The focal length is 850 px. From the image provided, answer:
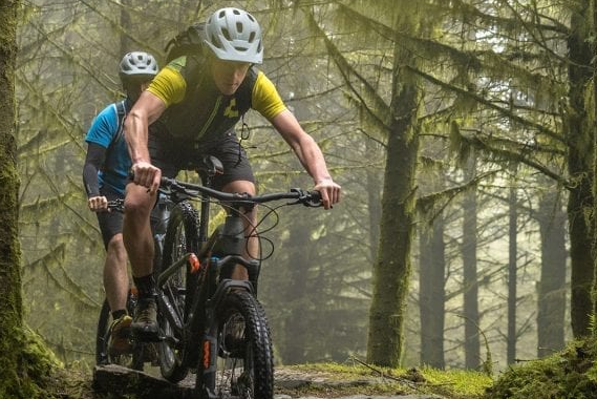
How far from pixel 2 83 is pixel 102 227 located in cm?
222

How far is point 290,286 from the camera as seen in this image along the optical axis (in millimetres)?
26416

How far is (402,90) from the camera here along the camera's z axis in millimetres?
10501

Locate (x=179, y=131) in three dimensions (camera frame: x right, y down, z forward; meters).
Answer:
(-0.83, -0.48, 5.96)

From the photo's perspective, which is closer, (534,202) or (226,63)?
(226,63)

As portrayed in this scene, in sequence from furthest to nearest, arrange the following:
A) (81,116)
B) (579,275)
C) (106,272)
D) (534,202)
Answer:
(534,202)
(81,116)
(579,275)
(106,272)

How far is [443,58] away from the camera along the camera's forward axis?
28.7 ft

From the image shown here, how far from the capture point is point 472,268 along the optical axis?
2624 cm

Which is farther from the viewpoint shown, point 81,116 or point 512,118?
point 81,116

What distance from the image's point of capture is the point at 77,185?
525 inches

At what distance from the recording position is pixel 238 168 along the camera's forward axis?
19.6 ft

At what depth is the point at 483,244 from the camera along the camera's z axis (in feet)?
86.1

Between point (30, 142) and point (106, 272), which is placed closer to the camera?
point (106, 272)

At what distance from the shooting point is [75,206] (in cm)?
1463

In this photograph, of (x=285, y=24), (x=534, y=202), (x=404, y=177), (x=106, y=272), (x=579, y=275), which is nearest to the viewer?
(x=106, y=272)

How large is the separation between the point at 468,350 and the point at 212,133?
20559 mm

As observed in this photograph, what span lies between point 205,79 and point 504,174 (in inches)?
313

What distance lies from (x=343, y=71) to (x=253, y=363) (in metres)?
5.80

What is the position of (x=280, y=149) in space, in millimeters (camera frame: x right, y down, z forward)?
(-335, -910, 15671)

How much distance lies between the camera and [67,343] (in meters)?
16.8

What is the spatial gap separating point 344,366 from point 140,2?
341 inches

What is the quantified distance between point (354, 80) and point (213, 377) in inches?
359

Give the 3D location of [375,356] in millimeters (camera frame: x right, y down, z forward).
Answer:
(949, 1964, 10791)
